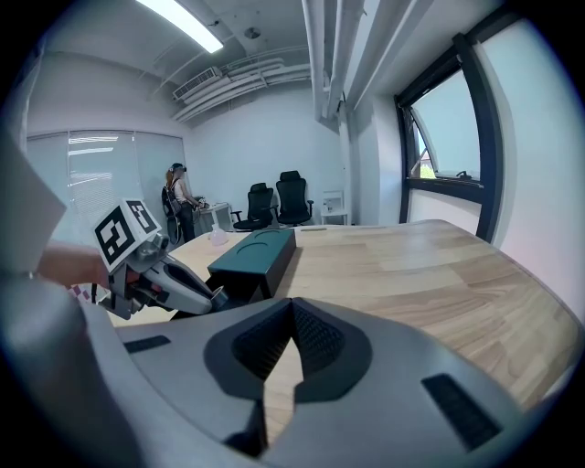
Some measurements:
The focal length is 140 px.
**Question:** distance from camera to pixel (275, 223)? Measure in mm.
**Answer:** 2700

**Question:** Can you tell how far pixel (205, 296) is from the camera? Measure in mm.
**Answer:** 172

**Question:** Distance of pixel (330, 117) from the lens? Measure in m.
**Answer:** 1.893

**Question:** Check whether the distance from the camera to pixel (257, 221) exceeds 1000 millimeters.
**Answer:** yes

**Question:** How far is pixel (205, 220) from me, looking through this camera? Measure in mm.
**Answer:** 3081

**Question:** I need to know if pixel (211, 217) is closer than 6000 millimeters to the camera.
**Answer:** yes

